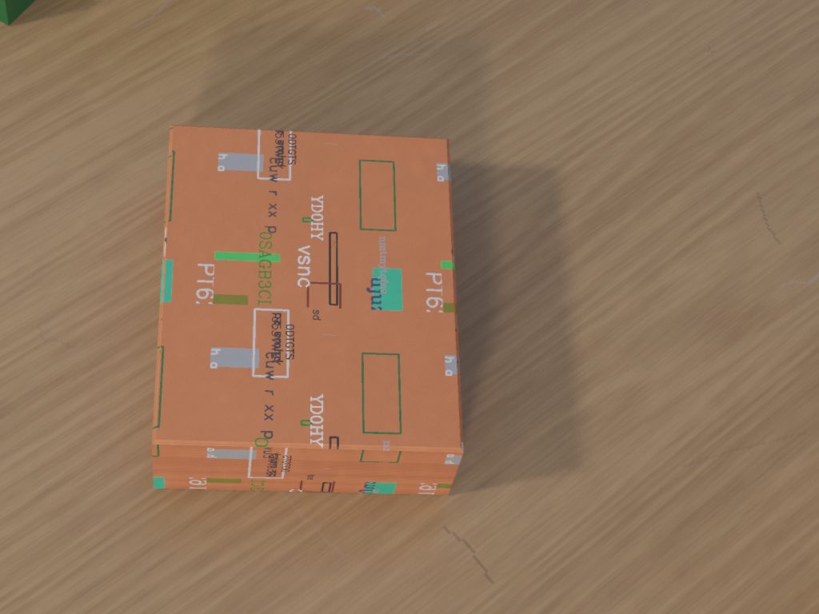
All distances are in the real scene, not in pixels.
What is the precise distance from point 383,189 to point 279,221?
28mm

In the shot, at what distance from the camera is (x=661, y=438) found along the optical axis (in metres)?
0.402

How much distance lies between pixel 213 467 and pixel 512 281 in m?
0.098

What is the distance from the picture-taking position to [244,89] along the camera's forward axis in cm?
43.9

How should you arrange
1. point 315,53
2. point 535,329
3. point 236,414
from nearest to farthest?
point 236,414, point 535,329, point 315,53

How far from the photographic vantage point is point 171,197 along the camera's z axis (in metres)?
0.387

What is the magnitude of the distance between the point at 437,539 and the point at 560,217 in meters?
0.099

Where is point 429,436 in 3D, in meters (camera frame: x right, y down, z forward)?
(0.004, 0.030, 0.365)

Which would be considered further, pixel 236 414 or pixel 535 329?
pixel 535 329

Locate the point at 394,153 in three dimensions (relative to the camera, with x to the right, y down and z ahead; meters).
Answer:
(-0.004, -0.038, 0.402)

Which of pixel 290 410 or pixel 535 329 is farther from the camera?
pixel 535 329

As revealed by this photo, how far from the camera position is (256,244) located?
384mm

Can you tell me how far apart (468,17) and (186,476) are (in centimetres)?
16.6

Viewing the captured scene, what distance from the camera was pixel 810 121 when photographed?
1.500 ft

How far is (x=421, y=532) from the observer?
1.252 feet

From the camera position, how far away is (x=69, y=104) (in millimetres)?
429

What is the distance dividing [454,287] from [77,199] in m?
0.104

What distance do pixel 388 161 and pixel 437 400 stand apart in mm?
67

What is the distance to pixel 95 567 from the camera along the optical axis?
1.206 ft

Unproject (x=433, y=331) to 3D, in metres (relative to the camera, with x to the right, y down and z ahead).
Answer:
(0.006, 0.006, 0.378)

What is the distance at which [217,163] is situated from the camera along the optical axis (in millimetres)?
394

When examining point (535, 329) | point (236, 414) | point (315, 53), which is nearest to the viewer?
point (236, 414)

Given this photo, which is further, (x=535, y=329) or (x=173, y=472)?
(x=535, y=329)
